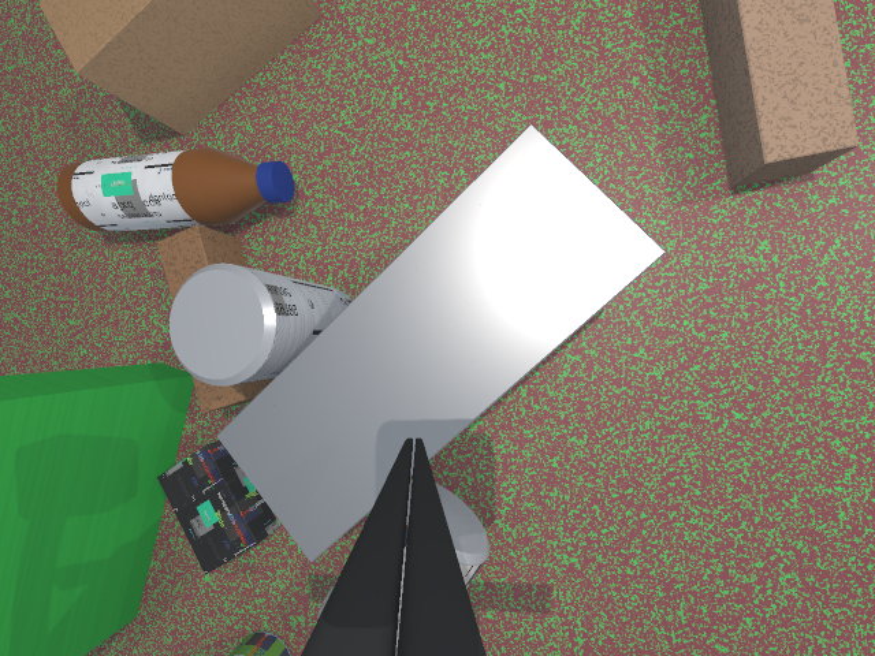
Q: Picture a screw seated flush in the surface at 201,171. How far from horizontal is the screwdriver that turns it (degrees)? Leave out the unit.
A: 66
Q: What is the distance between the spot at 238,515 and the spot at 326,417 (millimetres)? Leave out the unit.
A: 173
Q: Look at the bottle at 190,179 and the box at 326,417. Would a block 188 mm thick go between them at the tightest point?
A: no
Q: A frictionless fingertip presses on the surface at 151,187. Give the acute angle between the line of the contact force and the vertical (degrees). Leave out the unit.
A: 16
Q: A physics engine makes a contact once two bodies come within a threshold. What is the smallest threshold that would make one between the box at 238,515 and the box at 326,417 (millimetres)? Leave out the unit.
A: 84
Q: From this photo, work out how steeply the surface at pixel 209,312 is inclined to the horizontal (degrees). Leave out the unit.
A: 0
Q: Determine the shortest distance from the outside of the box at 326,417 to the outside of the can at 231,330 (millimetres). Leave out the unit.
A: 7
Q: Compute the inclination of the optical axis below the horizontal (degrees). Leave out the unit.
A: 78
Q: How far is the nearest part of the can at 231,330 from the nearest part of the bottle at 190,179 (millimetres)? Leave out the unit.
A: 66
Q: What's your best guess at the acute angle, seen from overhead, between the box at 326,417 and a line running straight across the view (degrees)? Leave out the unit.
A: 42
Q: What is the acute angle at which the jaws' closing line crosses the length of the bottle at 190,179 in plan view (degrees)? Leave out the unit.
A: 0
